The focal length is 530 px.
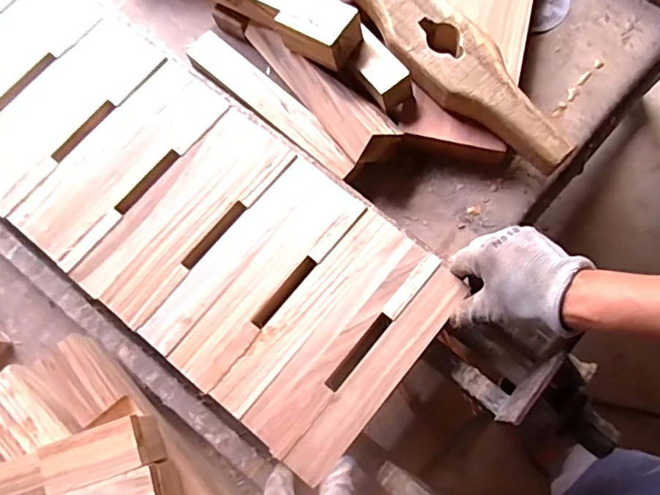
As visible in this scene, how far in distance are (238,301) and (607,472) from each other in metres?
0.491

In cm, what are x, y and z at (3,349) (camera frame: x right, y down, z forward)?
(-36.8, 11.7, 64.5)

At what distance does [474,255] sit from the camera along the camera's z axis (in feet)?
1.580

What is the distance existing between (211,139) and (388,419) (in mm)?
929

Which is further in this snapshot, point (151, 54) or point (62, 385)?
point (151, 54)

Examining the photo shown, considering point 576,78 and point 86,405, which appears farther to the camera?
point 576,78

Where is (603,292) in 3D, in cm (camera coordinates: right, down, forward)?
(22.5, 3.7, 40.9)

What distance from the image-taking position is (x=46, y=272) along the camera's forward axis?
0.641 m

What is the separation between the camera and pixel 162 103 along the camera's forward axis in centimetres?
63.1

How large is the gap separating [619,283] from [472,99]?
0.915 feet

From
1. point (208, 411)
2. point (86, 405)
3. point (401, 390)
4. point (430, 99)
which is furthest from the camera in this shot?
point (401, 390)

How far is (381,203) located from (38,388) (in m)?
0.416

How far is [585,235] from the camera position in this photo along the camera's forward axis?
1.418m

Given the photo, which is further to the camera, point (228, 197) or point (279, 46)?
point (279, 46)

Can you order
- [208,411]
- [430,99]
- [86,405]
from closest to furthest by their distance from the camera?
[86,405] < [208,411] < [430,99]

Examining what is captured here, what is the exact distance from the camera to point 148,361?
1.969ft

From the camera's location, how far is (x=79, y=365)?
0.533m

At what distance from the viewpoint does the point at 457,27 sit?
2.025 feet

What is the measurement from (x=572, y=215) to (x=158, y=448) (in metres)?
1.266

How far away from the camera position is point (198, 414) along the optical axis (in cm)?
57.9

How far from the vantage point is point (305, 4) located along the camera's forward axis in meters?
0.624

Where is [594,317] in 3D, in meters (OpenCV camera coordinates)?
(0.217, 0.057, 0.410)

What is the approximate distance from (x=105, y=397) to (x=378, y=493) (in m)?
0.291
